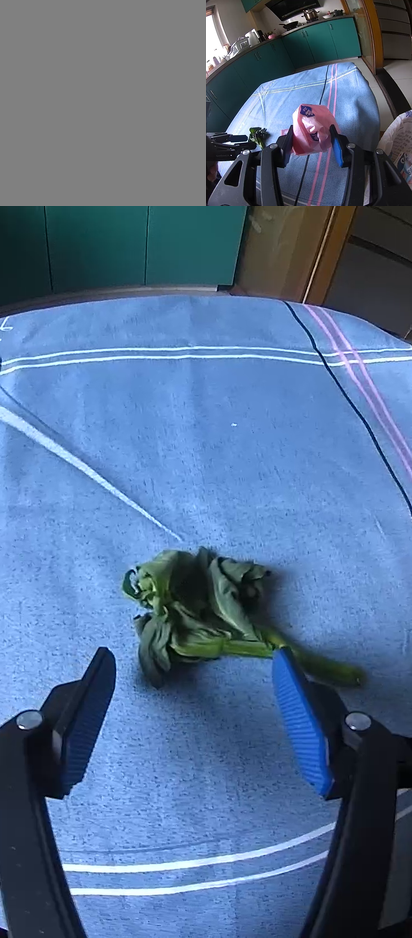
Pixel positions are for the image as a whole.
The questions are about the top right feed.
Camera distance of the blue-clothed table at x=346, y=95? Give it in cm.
21.3 centimeters
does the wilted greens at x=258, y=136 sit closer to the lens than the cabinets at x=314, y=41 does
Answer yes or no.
yes
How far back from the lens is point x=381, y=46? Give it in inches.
31.8 inches
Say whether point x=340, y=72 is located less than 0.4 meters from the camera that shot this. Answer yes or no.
yes
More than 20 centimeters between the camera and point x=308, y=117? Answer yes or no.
no
